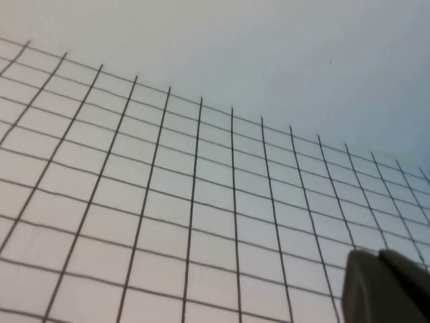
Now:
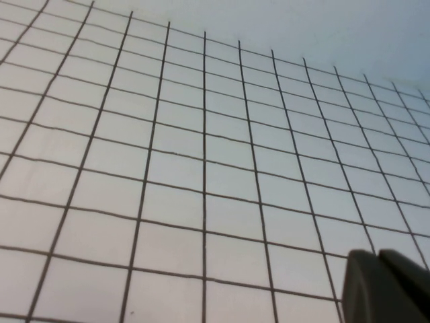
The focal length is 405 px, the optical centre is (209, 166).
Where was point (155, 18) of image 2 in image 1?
[157, 83]
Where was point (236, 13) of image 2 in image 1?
[231, 84]
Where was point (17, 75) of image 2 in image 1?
[27, 139]
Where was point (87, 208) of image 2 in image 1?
[80, 274]
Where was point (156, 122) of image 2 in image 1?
[149, 189]
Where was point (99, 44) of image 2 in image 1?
[104, 109]
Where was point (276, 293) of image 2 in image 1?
out of view
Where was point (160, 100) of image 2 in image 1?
[155, 166]
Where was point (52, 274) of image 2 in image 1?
out of view
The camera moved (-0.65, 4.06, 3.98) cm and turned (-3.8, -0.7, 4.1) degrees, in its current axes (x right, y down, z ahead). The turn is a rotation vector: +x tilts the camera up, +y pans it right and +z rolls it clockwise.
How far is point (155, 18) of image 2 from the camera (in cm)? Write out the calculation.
Same point in image 1: (157, 83)
Lens distortion: small
Without the rotation = (157, 83) rotated by (3.8, 0.7, -4.1) degrees = (154, 59)
Parallax in y = 59 - 18 = 41 px
Pixels from centre = 59 - 166 = -107 px
Depth = (focal length * move down - pixels from centre * move ahead) / parallax = (405 * 4.06 - (-107) * 3.98) / 41 = (1644.3 - (-425.86)) / 41 = 2070.16 / 41 = 50.5 cm
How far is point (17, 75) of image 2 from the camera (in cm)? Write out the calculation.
Same point in image 1: (27, 139)
Lens distortion: small
Without the rotation = (27, 139) rotated by (3.8, 0.7, -4.1) degrees = (29, 125)
Parallax in y = 125 - 75 = 50 px
Pixels from centre = 125 - 166 = -41 px
Depth = (focal length * move down - pixels from centre * move ahead) / parallax = (405 * 4.06 - (-41) * 3.98) / 50 = (1644.3 - (-163.18)) / 50 = 1807.48 / 50 = 36.1 cm
